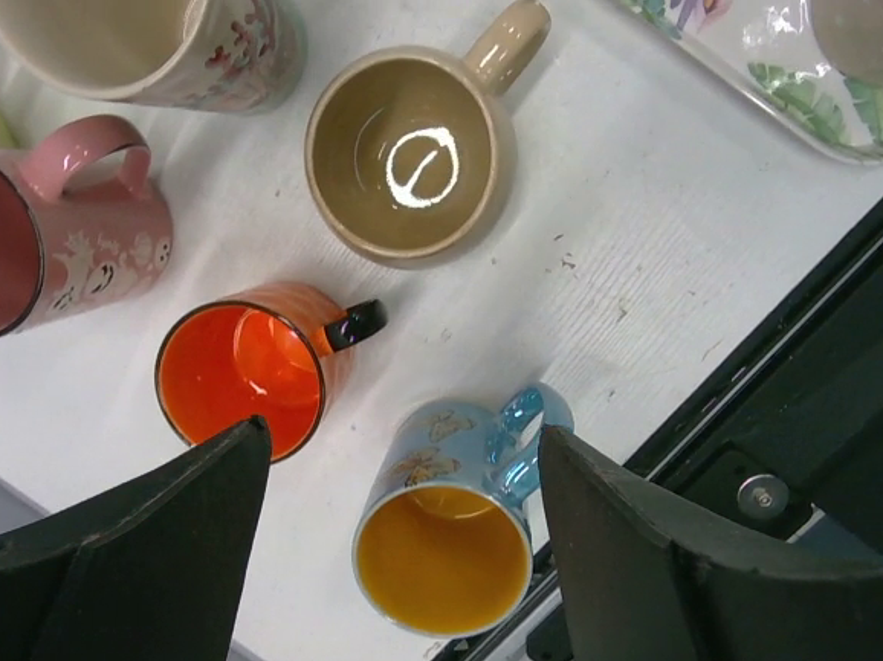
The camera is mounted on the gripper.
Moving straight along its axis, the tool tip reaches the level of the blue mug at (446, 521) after 8.1 centimeters.
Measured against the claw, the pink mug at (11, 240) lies left.
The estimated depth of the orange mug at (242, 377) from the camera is 35.3 centimeters.
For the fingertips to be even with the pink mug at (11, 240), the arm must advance 13.0 centimeters.
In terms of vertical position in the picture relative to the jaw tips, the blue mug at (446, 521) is further down.
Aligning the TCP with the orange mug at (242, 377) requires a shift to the left.
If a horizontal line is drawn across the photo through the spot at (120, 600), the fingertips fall above it.
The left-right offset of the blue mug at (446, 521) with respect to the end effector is 2.1 centimeters to the right.
